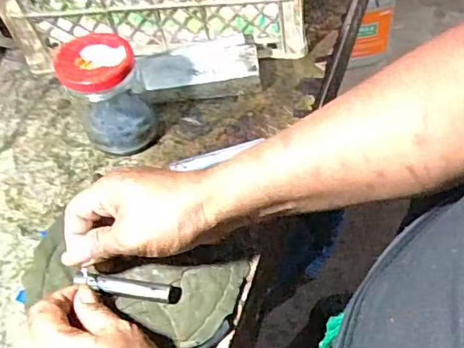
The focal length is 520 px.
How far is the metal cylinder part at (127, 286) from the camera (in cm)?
41.4
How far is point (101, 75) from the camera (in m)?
0.44
